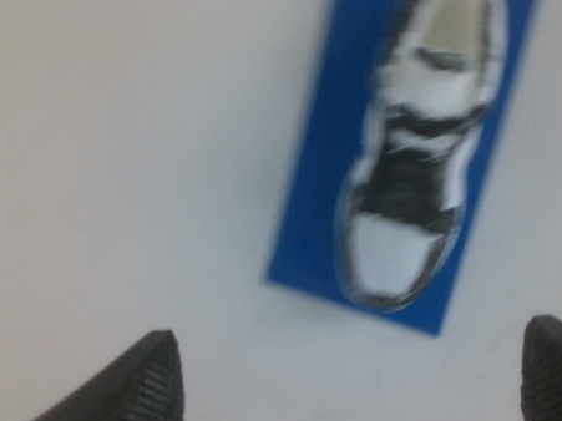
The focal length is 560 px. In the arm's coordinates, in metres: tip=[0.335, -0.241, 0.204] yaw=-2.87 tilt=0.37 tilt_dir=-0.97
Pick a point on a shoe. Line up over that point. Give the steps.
Shoe: at (440, 70)
Where the gripper would land: (384, 294)
Error right in the image ≈ 0.024 m
Error up in the image ≈ 0.088 m
Image right, in the arm's axes = (cos(yaw), sin(yaw)) = (cos(-2.87), sin(-2.87)) = (-0.963, -0.268)
Image up, in the arm's axes = (-sin(yaw), cos(yaw)) = (0.268, -0.963)
Move = error right × image right + error up × image up = 0.024 × (-0.963, -0.268) + 0.088 × (0.268, -0.963) = (0.000, -0.091) m
Target = tip + move = (0.335, -0.241) + (0.000, -0.091) = (0.335, -0.332) m
Distance to move = √(0.000² + (-0.091)²) = 0.091 m
Lined up to begin with (within 0.02 m)? 0.091 ≥ 0.02, so no
